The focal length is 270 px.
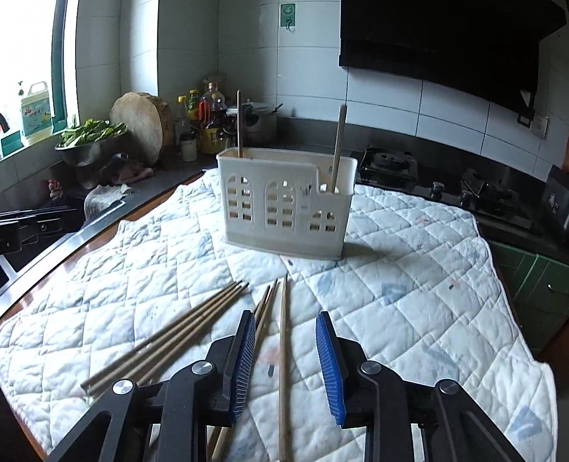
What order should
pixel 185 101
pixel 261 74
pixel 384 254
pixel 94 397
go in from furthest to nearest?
pixel 261 74 > pixel 185 101 > pixel 384 254 > pixel 94 397

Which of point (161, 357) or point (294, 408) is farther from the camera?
point (161, 357)

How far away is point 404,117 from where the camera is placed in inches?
39.42

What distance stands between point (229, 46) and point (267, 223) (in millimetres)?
1186

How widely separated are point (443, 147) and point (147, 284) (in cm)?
118.5

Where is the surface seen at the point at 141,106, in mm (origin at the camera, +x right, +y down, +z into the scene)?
(-477, -432, 733)

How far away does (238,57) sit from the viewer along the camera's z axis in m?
1.10

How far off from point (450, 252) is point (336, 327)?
0.959 feet

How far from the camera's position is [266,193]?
1.178 feet

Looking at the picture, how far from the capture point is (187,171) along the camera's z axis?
0.82m

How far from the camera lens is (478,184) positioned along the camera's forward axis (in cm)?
76.5

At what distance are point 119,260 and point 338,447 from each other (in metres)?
0.41

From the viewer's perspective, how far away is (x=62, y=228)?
154mm

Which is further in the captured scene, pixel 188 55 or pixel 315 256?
pixel 188 55

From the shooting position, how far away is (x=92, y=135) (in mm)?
639

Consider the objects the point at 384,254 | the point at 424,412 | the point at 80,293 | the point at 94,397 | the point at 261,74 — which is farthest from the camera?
the point at 261,74

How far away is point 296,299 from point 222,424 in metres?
0.27

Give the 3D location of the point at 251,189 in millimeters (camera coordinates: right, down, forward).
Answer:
(-45, -58, 363)

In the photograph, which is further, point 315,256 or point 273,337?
point 315,256

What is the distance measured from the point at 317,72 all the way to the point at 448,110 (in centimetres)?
60.1

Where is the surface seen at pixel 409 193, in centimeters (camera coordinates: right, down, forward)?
(38.2, -12.1, 74.7)

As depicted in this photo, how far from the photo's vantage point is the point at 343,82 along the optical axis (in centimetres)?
102.1

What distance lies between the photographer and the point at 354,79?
99.8cm
